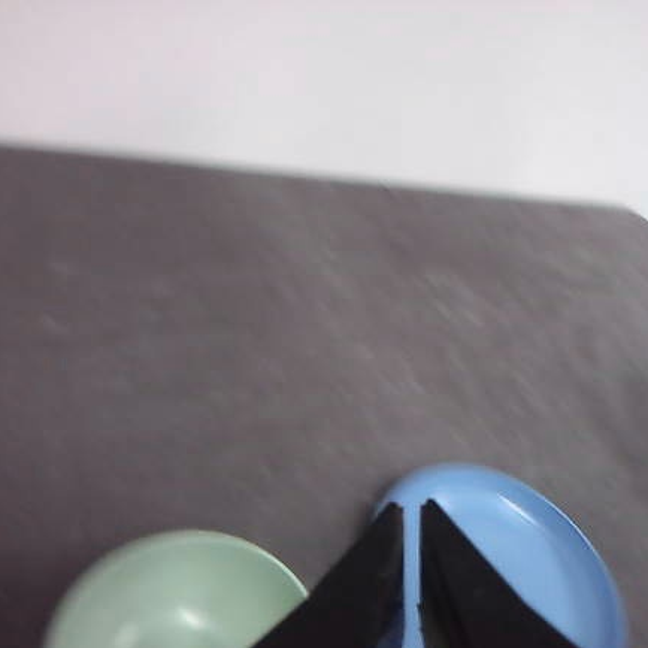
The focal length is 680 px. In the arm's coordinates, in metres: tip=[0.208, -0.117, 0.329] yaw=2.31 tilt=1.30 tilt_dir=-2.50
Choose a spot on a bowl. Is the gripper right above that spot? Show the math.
Bowl: at (170, 618)
Going straight down, the gripper lands: below the image
Error right in the image ≈ -0.043 m
Error up in the image ≈ 0.149 m
Image right, in the arm's axes = (cos(yaw), sin(yaw)) = (cos(2.31), sin(2.31)) = (-0.674, 0.739)
Image up, in the arm's axes = (-sin(yaw), cos(yaw)) = (-0.739, -0.674)
Move = error right × image right + error up × image up = -0.043 × (-0.674, 0.739) + 0.149 × (-0.739, -0.674) = (-0.081, -0.132) m
Goal = tip + move = (0.208, -0.117) + (-0.081, -0.132) = (0.127, -0.249) m
Distance to move = √((-0.081)² + (-0.132)²) = 0.155 m
Lined up (within 0.02 m)? 0.155 ≥ 0.02, so no
